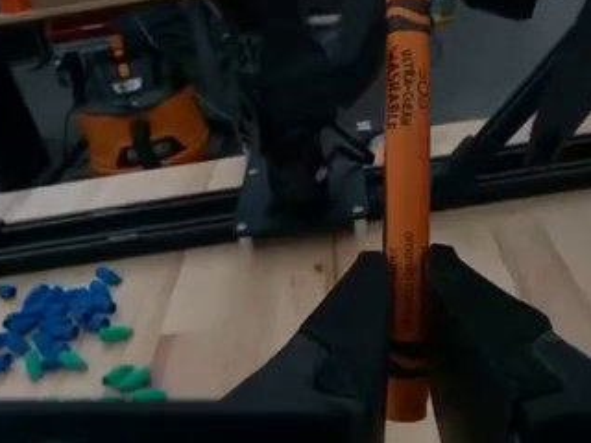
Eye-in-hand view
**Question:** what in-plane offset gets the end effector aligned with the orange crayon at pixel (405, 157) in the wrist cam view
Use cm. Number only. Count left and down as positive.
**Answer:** 0.2, -2.2

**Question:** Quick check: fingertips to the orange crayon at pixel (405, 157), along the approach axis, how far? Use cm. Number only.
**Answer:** 0.6

